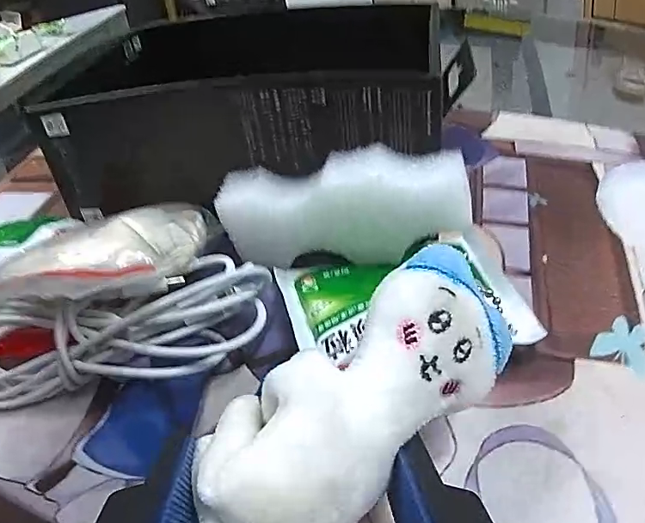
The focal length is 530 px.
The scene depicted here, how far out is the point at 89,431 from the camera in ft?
0.53

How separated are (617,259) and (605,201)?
45mm

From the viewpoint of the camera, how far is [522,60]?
43.1 centimetres

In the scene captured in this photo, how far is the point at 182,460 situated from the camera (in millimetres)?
101

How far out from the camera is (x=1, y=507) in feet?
0.46

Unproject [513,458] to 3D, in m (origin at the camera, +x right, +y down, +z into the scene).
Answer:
(0.058, 0.057, 0.142)

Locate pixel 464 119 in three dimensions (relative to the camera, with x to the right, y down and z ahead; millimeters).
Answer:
(86, -86, 304)

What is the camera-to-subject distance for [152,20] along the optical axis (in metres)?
2.21

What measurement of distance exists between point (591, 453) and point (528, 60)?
396 millimetres

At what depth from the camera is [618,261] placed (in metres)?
0.20

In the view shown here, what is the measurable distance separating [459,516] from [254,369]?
107mm

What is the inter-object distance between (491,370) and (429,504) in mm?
45

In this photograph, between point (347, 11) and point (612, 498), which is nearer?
point (612, 498)

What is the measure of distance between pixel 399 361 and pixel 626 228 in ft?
0.55

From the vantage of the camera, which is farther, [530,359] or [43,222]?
[43,222]

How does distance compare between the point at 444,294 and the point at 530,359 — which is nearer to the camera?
the point at 444,294

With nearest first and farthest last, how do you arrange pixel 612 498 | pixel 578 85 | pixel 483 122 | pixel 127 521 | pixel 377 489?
pixel 127 521 → pixel 377 489 → pixel 612 498 → pixel 483 122 → pixel 578 85

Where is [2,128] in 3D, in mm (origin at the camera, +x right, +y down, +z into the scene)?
(-327, -147, 463)

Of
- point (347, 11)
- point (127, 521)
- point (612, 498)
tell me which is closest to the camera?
point (127, 521)

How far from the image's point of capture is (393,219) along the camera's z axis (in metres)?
0.18

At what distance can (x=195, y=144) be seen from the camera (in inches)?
7.67

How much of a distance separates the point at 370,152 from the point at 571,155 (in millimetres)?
145

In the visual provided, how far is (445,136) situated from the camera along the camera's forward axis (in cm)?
28.7
